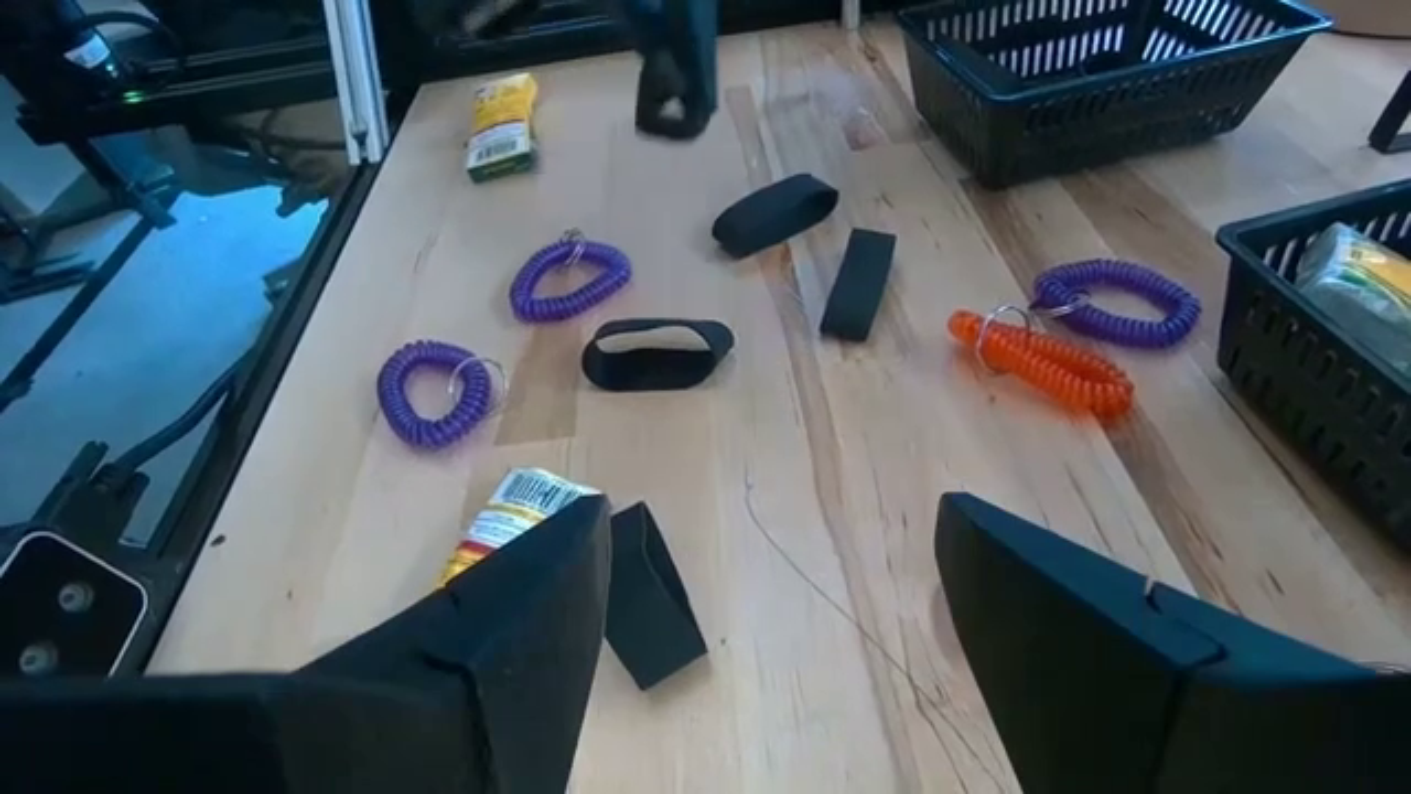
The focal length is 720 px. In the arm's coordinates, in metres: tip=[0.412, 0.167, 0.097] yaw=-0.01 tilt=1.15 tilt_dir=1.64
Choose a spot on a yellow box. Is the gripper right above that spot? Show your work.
Yellow box: at (512, 512)
Going straight down, the gripper lands at: (834, 752)
Offset right in the picture: about -0.091 m
Offset up in the picture: about 0.068 m
Picture right, in the arm's axes = (cos(yaw), sin(yaw)) = (cos(-0.01), sin(-0.01)) = (1.000, -0.010)
Picture up, in the arm's axes = (-sin(yaw), cos(yaw)) = (0.010, 1.000)
Move = offset right * picture right + offset up * picture up = -0.091 * (1.000, -0.010) + 0.068 * (0.010, 1.000) = (-0.090, 0.069) m
Target = tip + move = (0.412, 0.167) + (-0.090, 0.069) = (0.322, 0.236) m
Length of the move = sqrt((-0.090)^2 + 0.069^2) = 0.113 m
Lined up (within 0.02 m)? 0.113 >= 0.02, so no
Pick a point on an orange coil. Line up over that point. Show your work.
Orange coil: at (1041, 365)
Going straight down, the gripper lands at: (834, 752)
Offset right in the picture: about 0.086 m
Offset up in the picture: about 0.118 m
Picture right, in the arm's axes = (cos(yaw), sin(yaw)) = (cos(-0.01), sin(-0.01)) = (1.000, -0.010)
Picture up, in the arm's axes = (-sin(yaw), cos(yaw)) = (0.010, 1.000)
Move = offset right * picture right + offset up * picture up = 0.086 * (1.000, -0.010) + 0.118 * (0.010, 1.000) = (0.087, 0.117) m
Target = tip + move = (0.412, 0.167) + (0.087, 0.117) = (0.499, 0.284) m
Length of the move = sqrt(0.087^2 + 0.117^2) = 0.146 m
Lined up already (within 0.02 m)? 0.146 >= 0.02, so no
